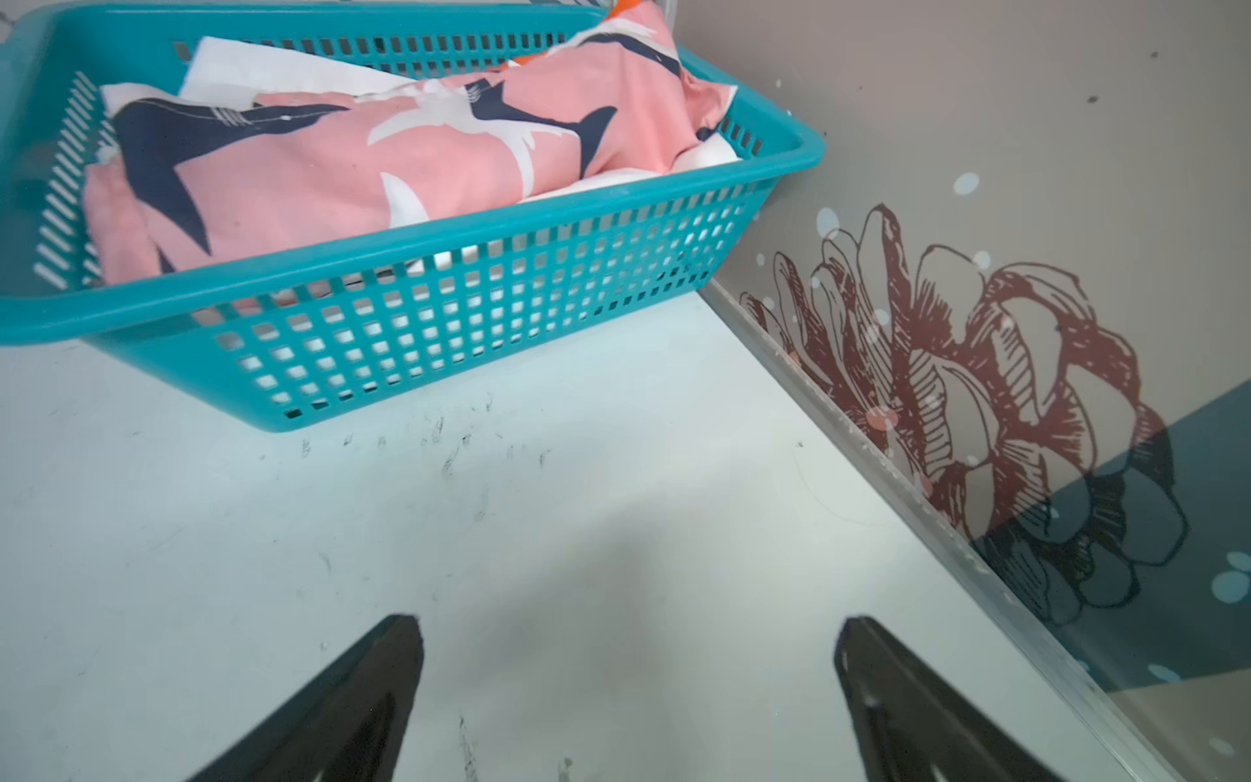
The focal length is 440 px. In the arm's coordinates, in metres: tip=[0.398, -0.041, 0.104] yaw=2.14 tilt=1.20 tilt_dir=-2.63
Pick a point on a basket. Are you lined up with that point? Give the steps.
Basket: at (474, 318)
Where the gripper would land if lowered vertically: (591, 711)
Error right in the image ≈ -0.072 m
Error up in the image ≈ 0.148 m
Image right, in the arm's axes = (cos(yaw), sin(yaw)) = (cos(2.14), sin(2.14)) = (-0.539, 0.842)
Image up, in the arm's axes = (-sin(yaw), cos(yaw)) = (-0.842, -0.539)
Move = error right × image right + error up × image up = -0.072 × (-0.539, 0.842) + 0.148 × (-0.842, -0.539) = (-0.086, -0.140) m
Target = tip + move = (0.398, -0.041) + (-0.086, -0.140) = (0.312, -0.181) m
Length of the move = √((-0.086)² + (-0.140)²) = 0.164 m
Lined up (within 0.02 m)? 0.164 ≥ 0.02, so no
